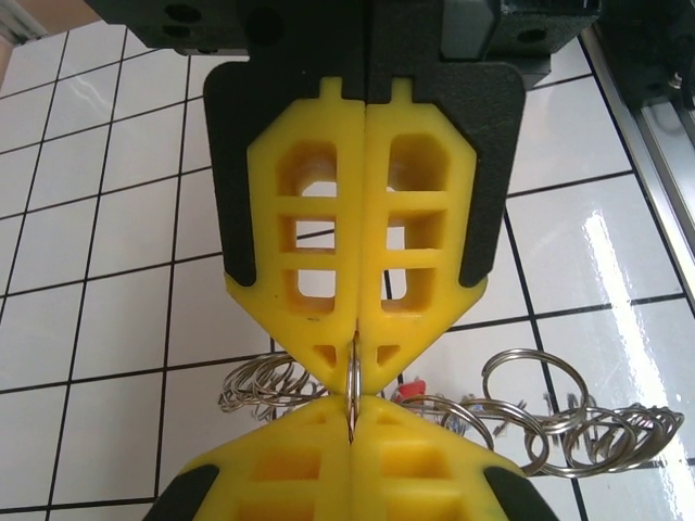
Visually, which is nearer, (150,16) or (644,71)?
(150,16)

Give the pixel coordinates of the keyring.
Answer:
(591, 440)

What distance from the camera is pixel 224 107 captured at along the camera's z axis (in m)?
0.070

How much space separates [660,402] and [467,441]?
272mm

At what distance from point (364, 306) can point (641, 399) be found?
27.4cm

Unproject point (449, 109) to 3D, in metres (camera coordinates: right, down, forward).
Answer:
(0.017, -0.025, 0.071)

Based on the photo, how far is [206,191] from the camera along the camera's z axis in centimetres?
42.6

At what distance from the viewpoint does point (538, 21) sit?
0.091 metres

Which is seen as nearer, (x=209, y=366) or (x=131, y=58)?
(x=209, y=366)

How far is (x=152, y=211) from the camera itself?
1.428ft

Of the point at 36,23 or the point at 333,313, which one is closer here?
the point at 333,313

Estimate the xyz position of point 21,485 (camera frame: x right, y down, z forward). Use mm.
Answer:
(-276, 189, 362)

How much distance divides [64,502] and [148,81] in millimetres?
444

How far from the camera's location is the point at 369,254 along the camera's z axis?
0.265ft

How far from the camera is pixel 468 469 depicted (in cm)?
6.3

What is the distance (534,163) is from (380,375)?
314mm

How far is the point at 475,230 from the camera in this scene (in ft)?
0.261

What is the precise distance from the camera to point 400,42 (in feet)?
0.219
